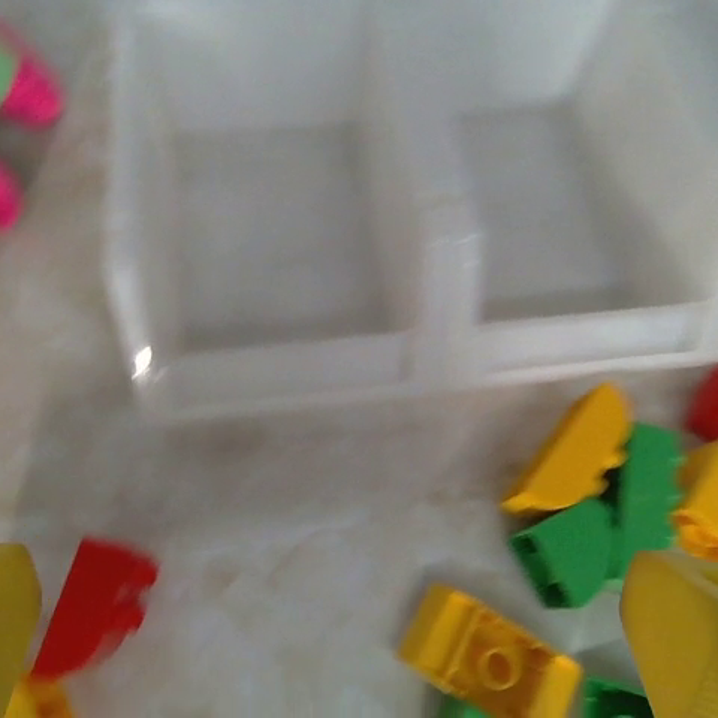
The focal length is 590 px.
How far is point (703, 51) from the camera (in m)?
0.249
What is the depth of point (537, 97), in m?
0.324
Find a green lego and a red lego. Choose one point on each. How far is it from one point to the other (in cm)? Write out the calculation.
Green lego: at (566, 549), depth ≈ 21.6 cm
Red lego: at (100, 609), depth ≈ 20.3 cm
Difference across the image ≈ 16.8 cm
Depth difference = 21.6 − 20.3 = 1.3 cm
Total distance = √(difference across the image² + depth difference²) = √(16.8² + 1.3²) = 16.9 cm
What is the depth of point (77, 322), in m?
0.277
